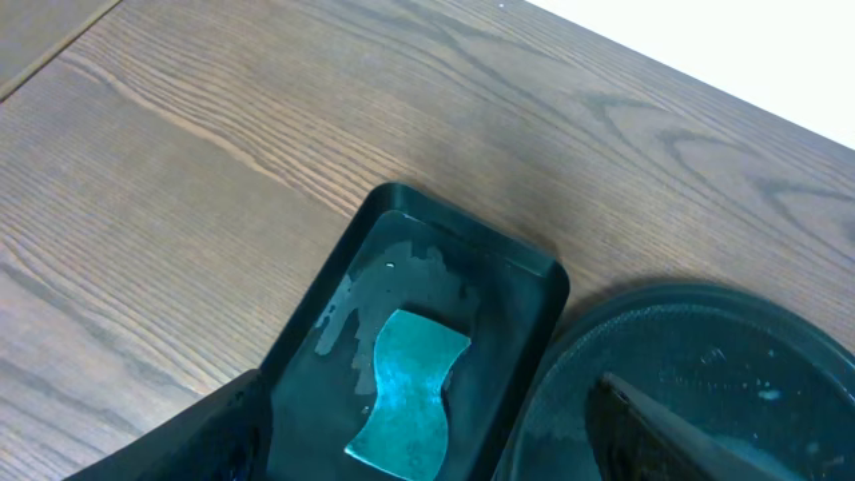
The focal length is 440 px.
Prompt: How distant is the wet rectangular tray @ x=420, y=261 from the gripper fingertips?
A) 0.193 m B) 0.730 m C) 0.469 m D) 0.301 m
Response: D

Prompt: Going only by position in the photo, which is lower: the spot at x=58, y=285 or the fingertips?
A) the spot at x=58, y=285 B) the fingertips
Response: B

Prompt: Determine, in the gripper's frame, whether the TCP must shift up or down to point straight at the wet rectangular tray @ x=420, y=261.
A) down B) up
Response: A

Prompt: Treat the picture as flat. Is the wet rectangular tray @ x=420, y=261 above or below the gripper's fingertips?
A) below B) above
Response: B

